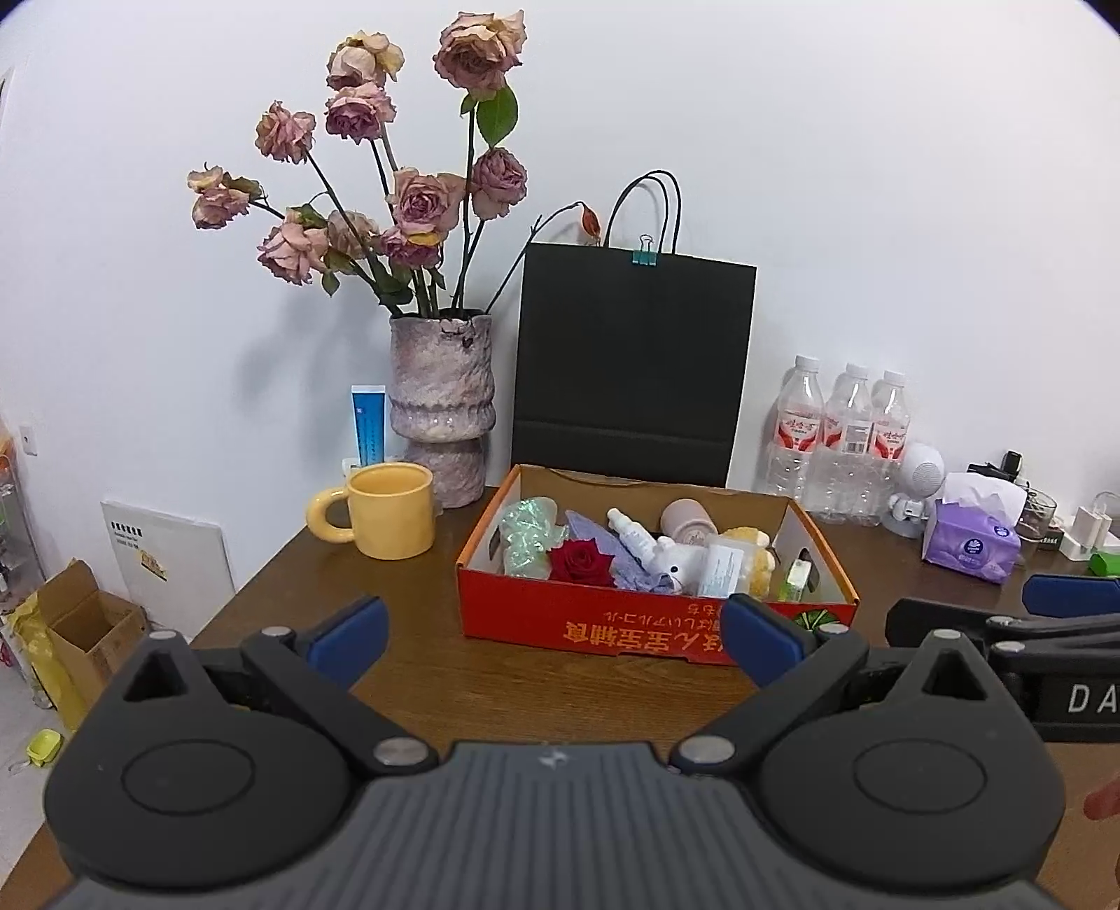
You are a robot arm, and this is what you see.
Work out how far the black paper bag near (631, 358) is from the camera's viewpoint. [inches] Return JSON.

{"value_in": 22.2}

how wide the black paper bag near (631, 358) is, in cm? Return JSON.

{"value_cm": 25.4}

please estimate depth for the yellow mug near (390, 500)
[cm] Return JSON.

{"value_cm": 51.5}

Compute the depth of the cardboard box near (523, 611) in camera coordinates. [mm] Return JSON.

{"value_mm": 407}

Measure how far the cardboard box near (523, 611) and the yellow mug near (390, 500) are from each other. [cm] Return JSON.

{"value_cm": 19.6}

